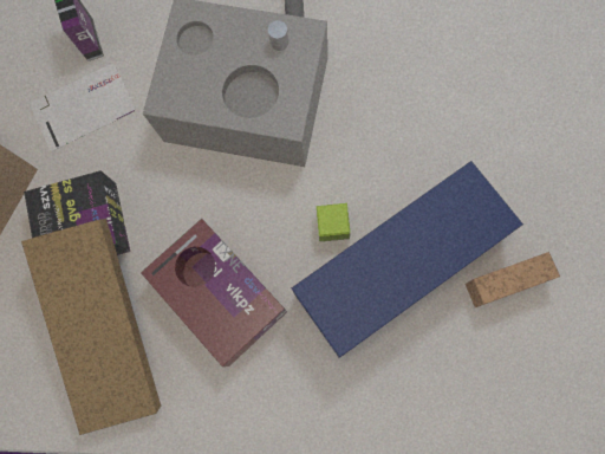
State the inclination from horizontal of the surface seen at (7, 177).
90°
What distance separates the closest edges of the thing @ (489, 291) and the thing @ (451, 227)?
0.4 inches
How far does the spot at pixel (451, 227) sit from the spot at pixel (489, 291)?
2.4 inches
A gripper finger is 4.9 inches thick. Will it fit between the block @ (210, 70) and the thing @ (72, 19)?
nope
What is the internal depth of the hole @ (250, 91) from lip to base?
0.5 inches
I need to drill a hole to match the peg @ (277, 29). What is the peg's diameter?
0.6 inches
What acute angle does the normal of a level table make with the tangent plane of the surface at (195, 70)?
90°
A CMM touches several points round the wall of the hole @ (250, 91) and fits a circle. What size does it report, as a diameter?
1.8 inches
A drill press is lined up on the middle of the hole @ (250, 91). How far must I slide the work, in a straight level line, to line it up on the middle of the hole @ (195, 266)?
5.7 inches
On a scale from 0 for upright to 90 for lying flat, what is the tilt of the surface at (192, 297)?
90°
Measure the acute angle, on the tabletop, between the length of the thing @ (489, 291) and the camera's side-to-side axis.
19°
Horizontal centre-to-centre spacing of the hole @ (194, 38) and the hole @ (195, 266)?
7.3 inches
